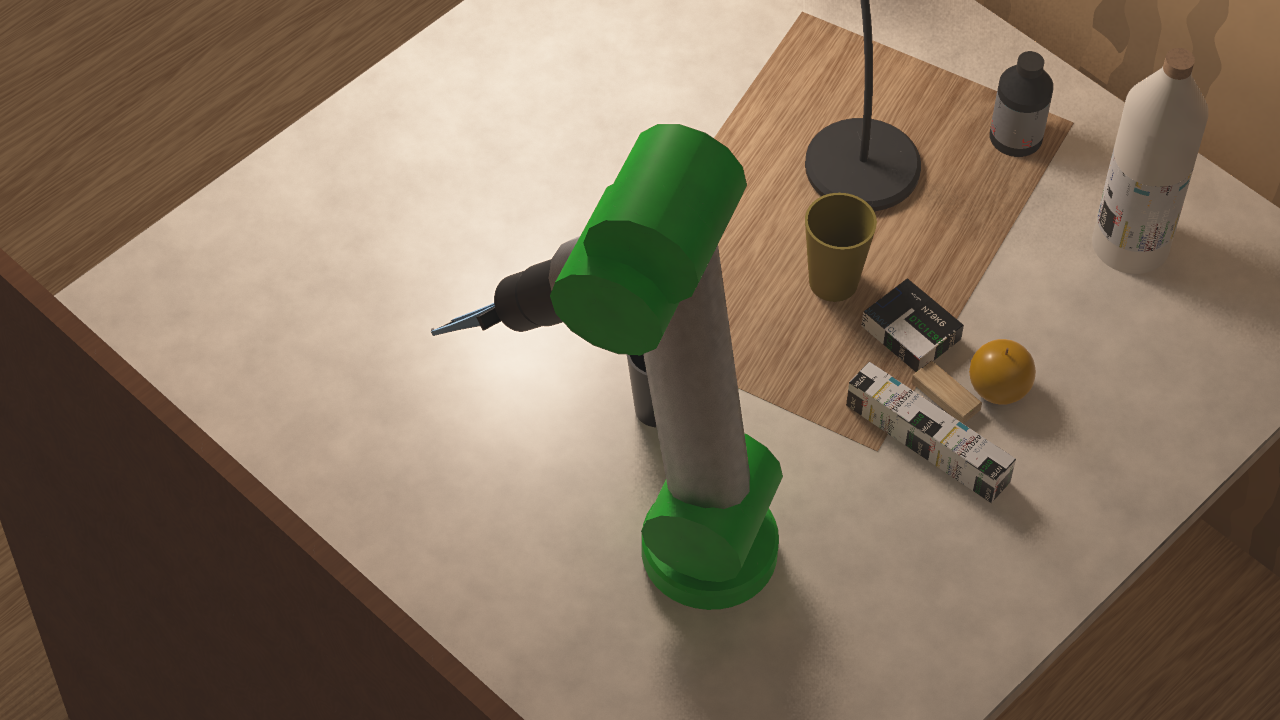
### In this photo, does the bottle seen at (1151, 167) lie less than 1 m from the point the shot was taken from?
nope

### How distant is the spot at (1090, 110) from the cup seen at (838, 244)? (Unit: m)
0.38 m

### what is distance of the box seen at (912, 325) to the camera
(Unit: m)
2.91 m

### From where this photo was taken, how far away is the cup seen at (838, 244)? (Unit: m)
2.96 m

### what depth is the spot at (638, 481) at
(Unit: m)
2.82 m

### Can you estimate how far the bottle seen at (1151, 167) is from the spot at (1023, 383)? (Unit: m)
0.27 m

